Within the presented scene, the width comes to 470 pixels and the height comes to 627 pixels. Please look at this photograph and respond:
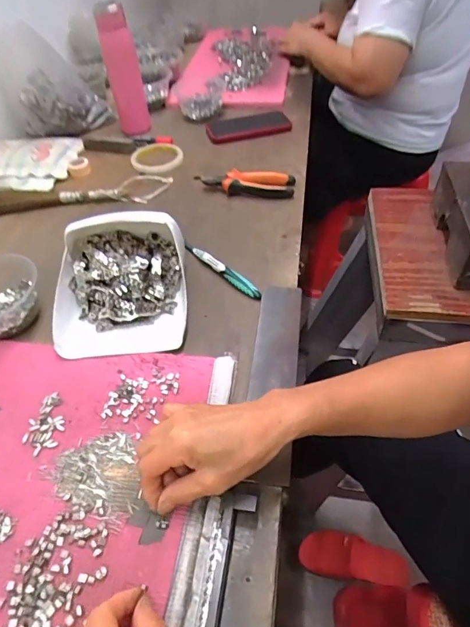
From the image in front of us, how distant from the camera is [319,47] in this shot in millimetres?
1069

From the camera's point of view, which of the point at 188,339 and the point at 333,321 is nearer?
the point at 188,339

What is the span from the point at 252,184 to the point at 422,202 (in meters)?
0.29

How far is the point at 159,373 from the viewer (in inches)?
17.56

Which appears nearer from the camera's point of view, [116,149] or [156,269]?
[156,269]

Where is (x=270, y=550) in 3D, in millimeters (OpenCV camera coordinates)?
(29, 193, 339)

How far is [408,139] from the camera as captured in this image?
111.4cm

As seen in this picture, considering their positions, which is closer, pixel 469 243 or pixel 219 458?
pixel 219 458

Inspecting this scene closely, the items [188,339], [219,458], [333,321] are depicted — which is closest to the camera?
[219,458]

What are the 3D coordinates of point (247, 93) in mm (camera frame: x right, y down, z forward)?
(29, -503, 950)

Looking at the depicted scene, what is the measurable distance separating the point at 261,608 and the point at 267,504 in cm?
7.5

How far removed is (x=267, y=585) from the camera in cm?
32.3

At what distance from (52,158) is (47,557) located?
26.99 inches

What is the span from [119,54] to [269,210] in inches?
17.03

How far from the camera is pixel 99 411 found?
1.377 feet

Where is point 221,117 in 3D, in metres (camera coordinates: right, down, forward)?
(-0.030, -0.429, 0.906)

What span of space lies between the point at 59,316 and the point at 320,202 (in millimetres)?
992

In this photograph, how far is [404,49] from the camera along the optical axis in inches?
41.91

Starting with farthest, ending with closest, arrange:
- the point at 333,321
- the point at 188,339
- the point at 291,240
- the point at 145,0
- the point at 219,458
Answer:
1. the point at 145,0
2. the point at 333,321
3. the point at 291,240
4. the point at 188,339
5. the point at 219,458

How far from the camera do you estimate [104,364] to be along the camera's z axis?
0.46 metres

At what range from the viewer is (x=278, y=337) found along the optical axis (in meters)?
0.48

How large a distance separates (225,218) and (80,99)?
18.19 inches

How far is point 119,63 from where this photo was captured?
0.79 m
